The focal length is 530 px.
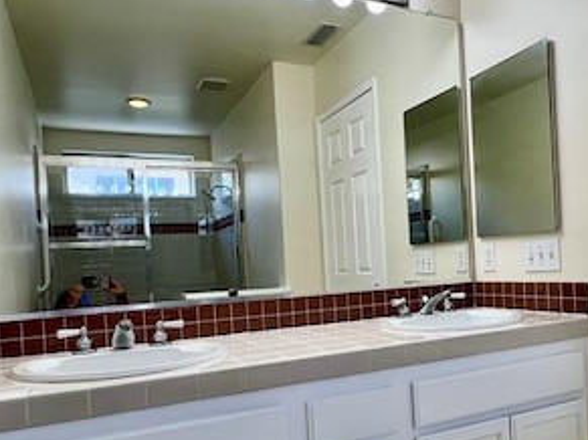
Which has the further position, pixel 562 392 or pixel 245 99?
pixel 245 99

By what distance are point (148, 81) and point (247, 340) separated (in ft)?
3.01

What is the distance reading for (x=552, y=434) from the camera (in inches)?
62.2

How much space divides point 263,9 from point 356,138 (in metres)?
0.57

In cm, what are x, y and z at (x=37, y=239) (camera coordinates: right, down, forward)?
(-77, 7, 170)

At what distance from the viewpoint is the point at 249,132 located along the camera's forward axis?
6.45 feet

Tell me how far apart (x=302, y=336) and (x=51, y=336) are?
755 mm

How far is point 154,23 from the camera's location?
191 cm

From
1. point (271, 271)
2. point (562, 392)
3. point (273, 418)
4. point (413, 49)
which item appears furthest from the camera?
point (413, 49)

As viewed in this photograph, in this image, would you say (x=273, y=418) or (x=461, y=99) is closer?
(x=273, y=418)

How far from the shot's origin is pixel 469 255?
2233 millimetres

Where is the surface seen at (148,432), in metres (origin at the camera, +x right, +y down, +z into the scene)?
(-0.31, 0.47, 1.14)

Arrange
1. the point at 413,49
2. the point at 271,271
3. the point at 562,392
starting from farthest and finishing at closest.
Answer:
the point at 413,49
the point at 271,271
the point at 562,392

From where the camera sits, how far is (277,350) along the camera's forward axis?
1.45m

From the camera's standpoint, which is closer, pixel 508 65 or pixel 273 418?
pixel 273 418

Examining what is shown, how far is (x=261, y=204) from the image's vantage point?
1930mm

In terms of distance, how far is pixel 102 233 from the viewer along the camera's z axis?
1.75 m

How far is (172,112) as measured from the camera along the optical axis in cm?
188

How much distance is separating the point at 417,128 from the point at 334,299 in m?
0.82

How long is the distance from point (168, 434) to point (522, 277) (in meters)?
1.46

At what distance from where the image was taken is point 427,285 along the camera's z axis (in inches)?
85.7

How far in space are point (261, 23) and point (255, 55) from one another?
121mm

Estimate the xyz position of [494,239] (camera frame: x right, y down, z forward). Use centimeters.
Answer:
(84, 9, 214)
